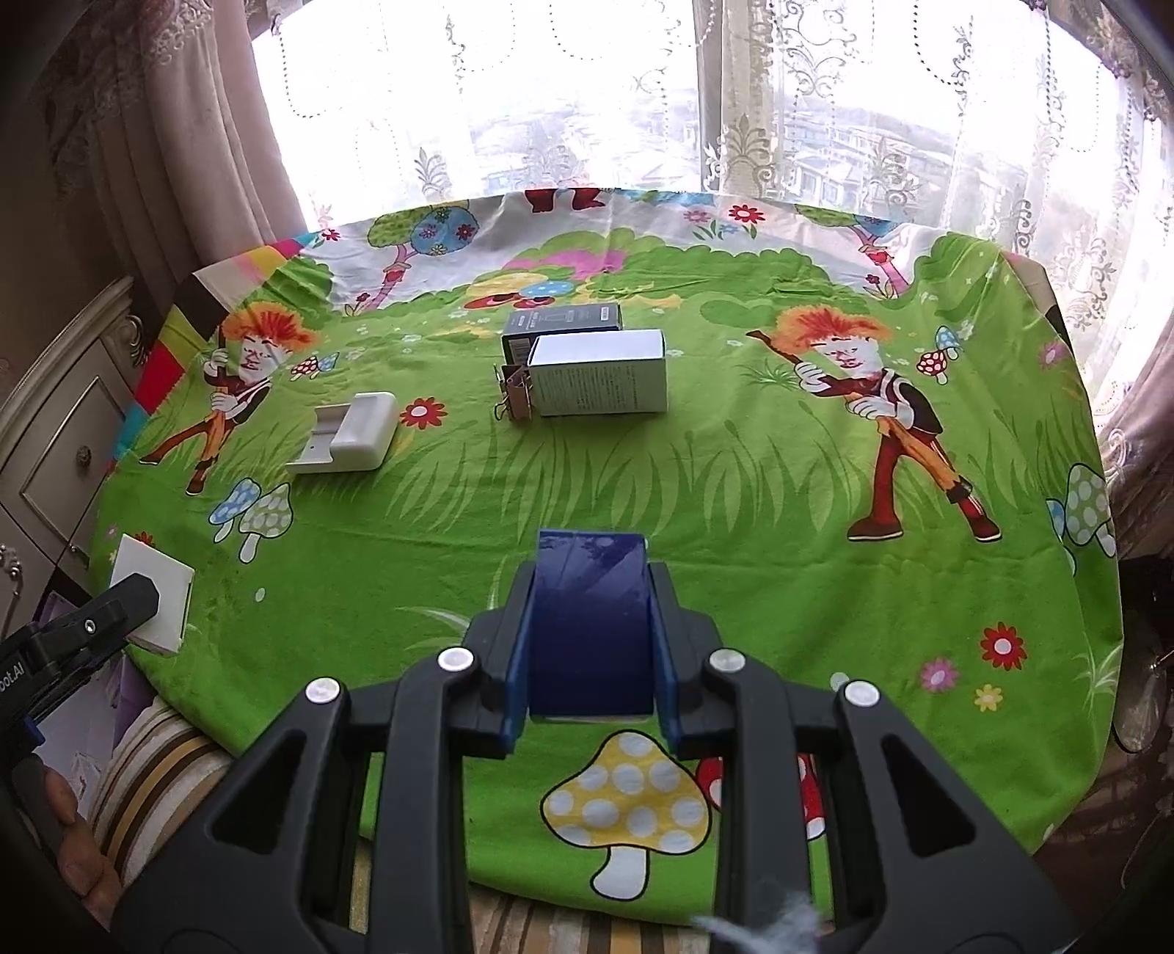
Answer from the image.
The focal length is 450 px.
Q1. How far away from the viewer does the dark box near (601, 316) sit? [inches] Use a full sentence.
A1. Along the camera's viewing axis, the dark box near (601, 316) is 12.0 in out.

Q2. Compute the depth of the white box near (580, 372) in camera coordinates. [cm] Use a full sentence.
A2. The white box near (580, 372) lies at roughly 26.8 cm from the camera.

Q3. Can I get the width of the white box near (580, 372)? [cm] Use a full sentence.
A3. The breadth of the white box near (580, 372) is about 5.3 cm.

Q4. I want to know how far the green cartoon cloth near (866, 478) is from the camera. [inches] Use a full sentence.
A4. The green cartoon cloth near (866, 478) is at a depth of 9.1 in.

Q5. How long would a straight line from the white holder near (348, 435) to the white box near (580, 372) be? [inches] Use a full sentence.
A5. Taking depth into account, the white holder near (348, 435) and the white box near (580, 372) are 6.2 in apart.

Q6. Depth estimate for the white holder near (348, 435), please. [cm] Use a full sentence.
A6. The white holder near (348, 435) has a depth from the camera of 26.5 cm.

